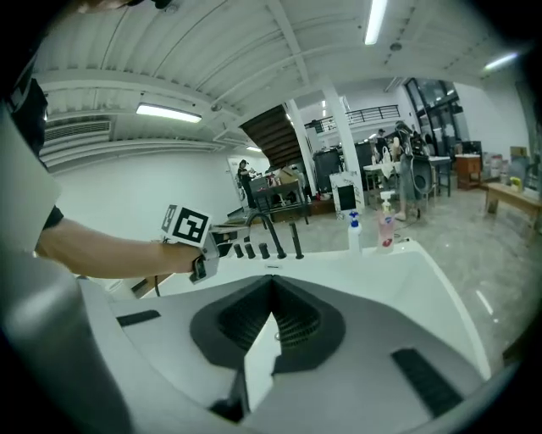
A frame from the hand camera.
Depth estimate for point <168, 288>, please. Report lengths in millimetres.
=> Roughly 673 millimetres from the viewpoint.
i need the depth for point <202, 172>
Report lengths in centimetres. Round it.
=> Somewhere near 328 centimetres.
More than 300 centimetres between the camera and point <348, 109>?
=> Yes.
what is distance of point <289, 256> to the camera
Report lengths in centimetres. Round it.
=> I'd say 66 centimetres.
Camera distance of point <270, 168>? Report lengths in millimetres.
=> Around 3671 millimetres.
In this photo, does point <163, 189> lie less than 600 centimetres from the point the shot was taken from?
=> Yes.
